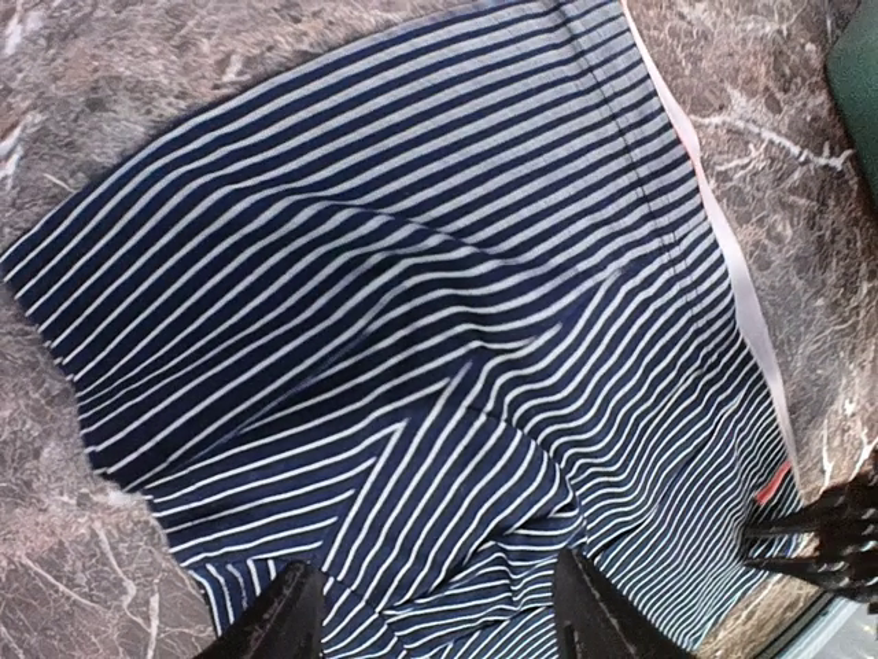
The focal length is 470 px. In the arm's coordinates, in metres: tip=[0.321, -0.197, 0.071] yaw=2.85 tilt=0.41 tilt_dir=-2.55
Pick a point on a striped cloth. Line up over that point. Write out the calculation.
Striped cloth: at (391, 323)
Spot straight below the gripper: (390, 481)
Error right in the picture ≈ 0.002 m
Error up in the picture ≈ 0.052 m
Picture right, in the arm's axes = (cos(yaw), sin(yaw)) = (cos(2.85), sin(2.85)) = (-0.958, 0.287)
Picture up, in the arm's axes = (-sin(yaw), cos(yaw)) = (-0.287, -0.958)
Move = error right · picture right + error up · picture up = 0.002 · (-0.958, 0.287) + 0.052 · (-0.287, -0.958) = (-0.017, -0.049) m
Goal = tip + move = (0.321, -0.197) + (-0.017, -0.049) = (0.304, -0.246) m
Length of the move = √((-0.017)² + (-0.049)²) = 0.052 m
Already lined up (within 0.02 m)? 0.052 ≥ 0.02, so no
